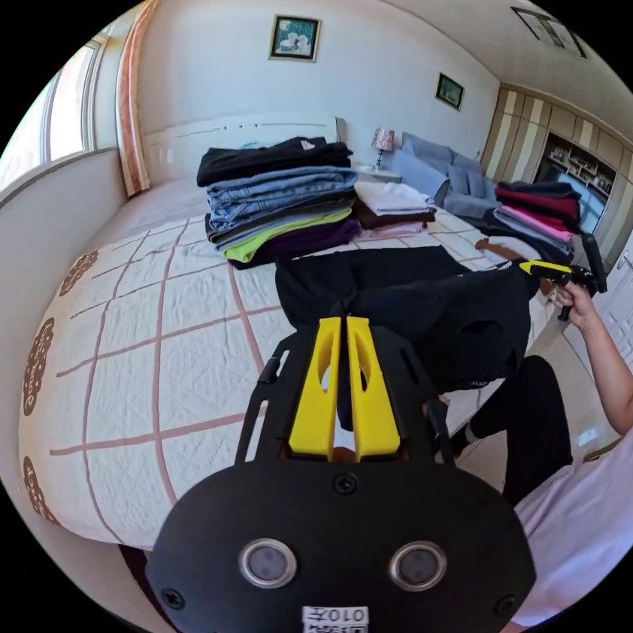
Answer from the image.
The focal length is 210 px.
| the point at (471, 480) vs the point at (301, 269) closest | the point at (471, 480) |
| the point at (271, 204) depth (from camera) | 21 in |
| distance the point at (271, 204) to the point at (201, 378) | 18 in |
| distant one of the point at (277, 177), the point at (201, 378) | the point at (277, 177) |
